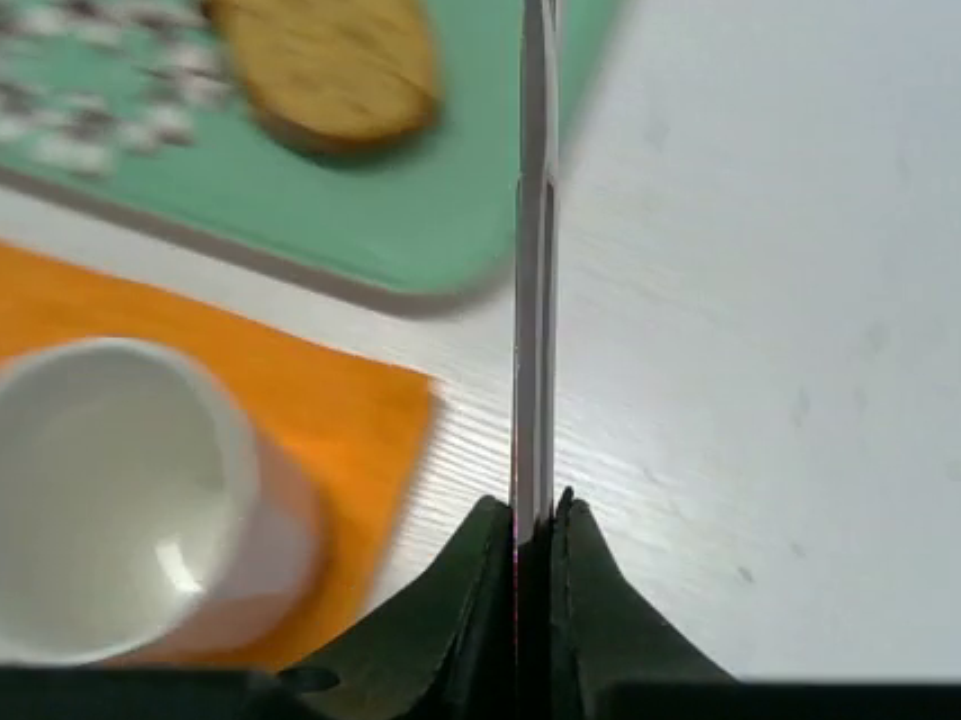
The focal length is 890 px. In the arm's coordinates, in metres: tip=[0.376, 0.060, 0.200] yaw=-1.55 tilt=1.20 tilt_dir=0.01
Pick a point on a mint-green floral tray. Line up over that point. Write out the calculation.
Mint-green floral tray: at (34, 50)
Spot straight below the gripper: (541, 620)
Offset right in the picture ≈ -0.221 m
Offset up in the picture ≈ 0.235 m
Picture right, in the arm's axes = (cos(yaw), sin(yaw)) = (cos(-1.55), sin(-1.55)) = (0.021, -1.000)
Picture up, in the arm's axes = (-sin(yaw), cos(yaw)) = (1.000, 0.021)
Move = offset right × picture right + offset up × picture up = -0.221 × (0.021, -1.000) + 0.235 × (1.000, 0.021) = (0.230, 0.226) m
Goal = tip + move = (0.376, 0.060) + (0.230, 0.226) = (0.606, 0.286) m
Distance to move = √(0.230² + 0.226²) = 0.322 m
Lined up to begin with (within 0.02 m)? 0.322 ≥ 0.02, so no
